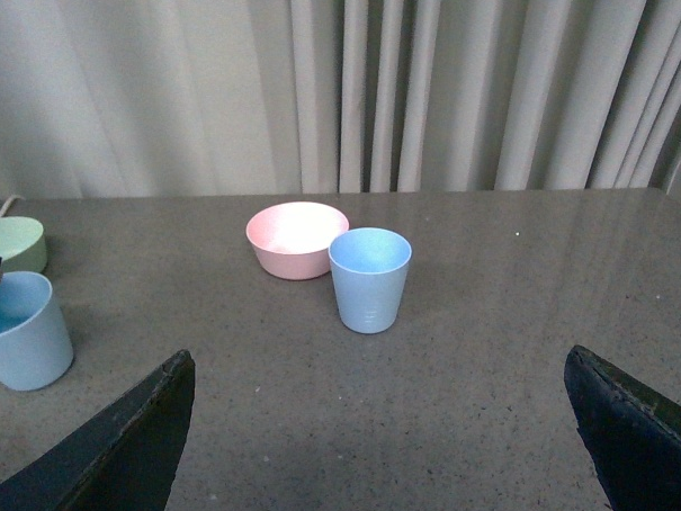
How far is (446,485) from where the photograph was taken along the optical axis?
308 millimetres

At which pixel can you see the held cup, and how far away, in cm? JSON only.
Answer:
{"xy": [25, 332], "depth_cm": 36.5}

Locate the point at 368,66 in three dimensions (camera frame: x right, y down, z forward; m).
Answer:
(0.038, -0.255, 0.606)

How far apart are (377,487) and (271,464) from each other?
7.8 cm

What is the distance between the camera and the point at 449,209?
2.164ft

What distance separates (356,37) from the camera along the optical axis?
1.856ft

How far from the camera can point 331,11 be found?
22.12 inches

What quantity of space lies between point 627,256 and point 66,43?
765mm

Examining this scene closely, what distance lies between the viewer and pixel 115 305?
0.481m

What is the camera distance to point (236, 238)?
595 mm

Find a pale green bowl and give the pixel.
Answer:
(11, 243)

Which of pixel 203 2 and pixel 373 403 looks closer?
pixel 373 403

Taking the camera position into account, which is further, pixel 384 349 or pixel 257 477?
pixel 384 349

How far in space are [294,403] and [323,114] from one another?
0.413 metres

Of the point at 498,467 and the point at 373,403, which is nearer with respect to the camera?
the point at 498,467

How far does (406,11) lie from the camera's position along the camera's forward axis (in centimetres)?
57.1

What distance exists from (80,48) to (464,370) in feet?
2.011

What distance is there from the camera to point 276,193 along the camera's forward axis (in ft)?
2.325

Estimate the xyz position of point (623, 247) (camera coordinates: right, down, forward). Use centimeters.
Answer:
(36.1, -1.1, 56.7)
